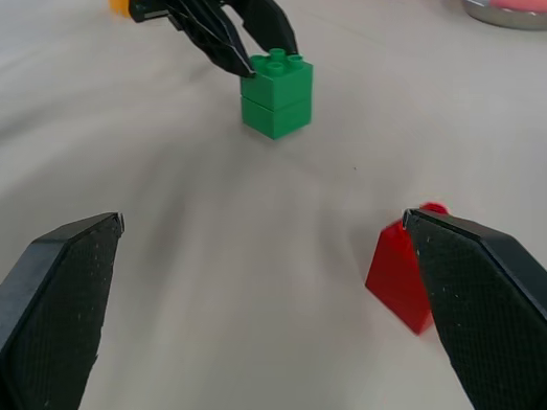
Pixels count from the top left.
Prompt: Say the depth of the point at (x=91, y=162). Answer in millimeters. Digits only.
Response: 255

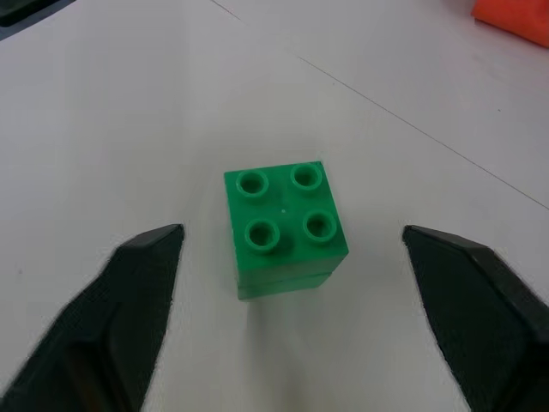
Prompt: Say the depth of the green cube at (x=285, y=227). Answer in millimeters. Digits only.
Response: 101

